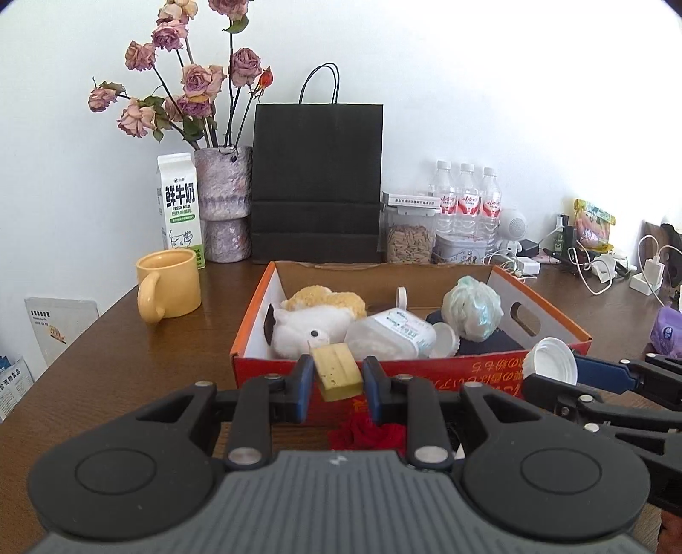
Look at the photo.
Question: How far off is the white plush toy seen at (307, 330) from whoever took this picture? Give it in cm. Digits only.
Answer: 29.2

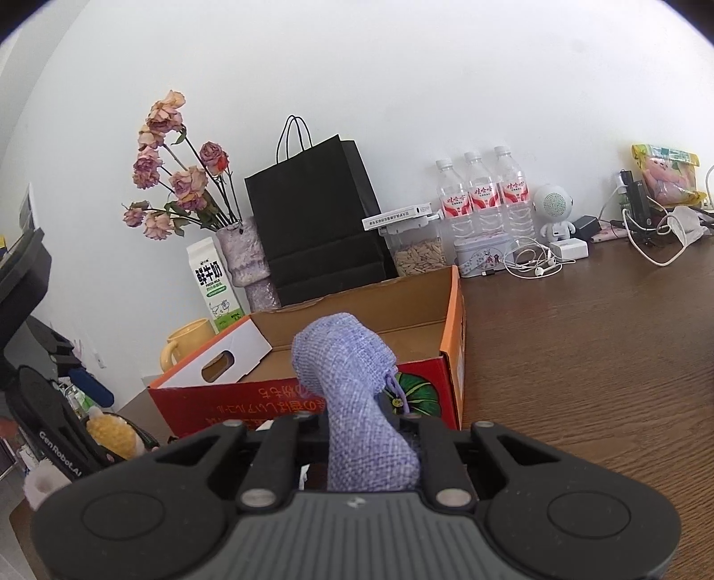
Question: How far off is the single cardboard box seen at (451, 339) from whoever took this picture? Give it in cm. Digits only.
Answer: 21.5

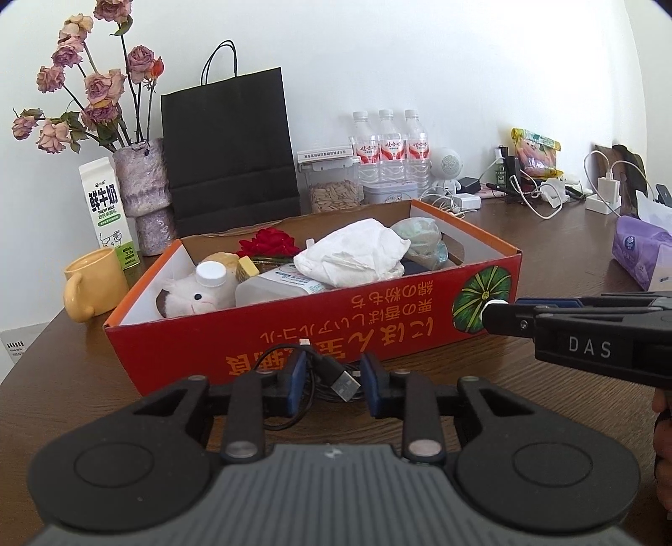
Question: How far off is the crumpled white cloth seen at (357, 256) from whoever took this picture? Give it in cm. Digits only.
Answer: 28.2

